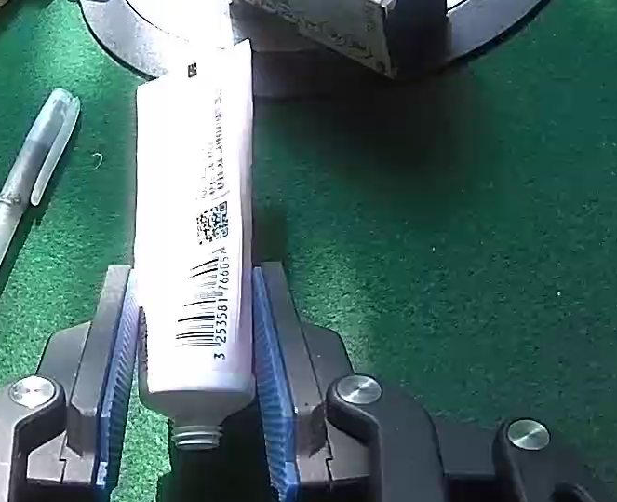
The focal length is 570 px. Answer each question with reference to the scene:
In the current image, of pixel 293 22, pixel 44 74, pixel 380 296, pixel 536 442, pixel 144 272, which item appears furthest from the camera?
pixel 44 74

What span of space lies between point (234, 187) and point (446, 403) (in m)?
0.073

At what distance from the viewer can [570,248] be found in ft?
0.465

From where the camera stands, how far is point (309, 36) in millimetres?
180

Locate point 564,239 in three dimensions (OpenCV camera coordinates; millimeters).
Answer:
(69, 0, 143)

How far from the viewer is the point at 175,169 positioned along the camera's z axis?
13.3 centimetres

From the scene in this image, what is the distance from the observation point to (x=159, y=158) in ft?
0.447

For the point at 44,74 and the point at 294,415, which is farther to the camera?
the point at 44,74

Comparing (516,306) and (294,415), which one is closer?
(294,415)

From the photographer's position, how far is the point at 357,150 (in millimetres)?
165

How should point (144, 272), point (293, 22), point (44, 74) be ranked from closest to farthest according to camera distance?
point (144, 272)
point (293, 22)
point (44, 74)

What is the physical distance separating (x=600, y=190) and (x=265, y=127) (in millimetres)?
103

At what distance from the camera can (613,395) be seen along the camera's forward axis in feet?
0.412

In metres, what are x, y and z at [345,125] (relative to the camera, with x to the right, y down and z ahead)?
(0.012, -0.037, 0.169)

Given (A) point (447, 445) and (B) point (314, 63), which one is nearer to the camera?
(A) point (447, 445)

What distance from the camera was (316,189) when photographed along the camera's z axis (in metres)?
0.163

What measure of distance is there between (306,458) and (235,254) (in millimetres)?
52

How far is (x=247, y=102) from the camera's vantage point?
141 millimetres

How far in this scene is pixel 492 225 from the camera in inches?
5.86

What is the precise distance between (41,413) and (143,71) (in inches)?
5.97

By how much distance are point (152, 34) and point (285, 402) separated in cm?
16.5

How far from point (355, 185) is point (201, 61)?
0.181ft

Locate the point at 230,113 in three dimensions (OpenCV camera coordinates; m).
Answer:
(-0.019, -0.034, 0.138)
